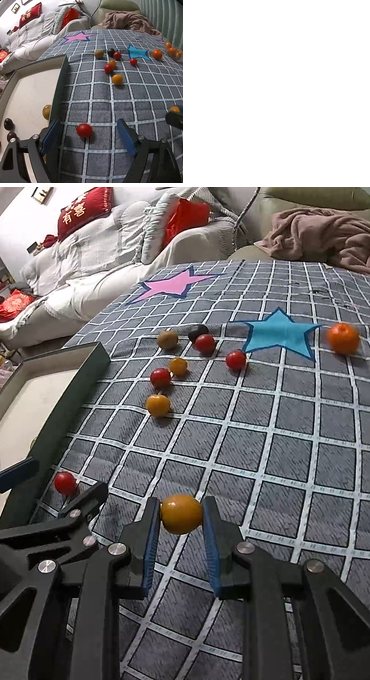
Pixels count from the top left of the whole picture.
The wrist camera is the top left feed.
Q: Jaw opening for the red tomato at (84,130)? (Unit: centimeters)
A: 2.3 centimeters
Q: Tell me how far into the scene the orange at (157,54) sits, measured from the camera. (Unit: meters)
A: 0.200 meters
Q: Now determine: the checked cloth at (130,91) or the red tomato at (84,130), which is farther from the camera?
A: the checked cloth
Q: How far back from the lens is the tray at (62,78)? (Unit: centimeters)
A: 17.8 centimeters
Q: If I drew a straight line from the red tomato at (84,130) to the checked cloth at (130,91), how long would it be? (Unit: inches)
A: 4.5 inches
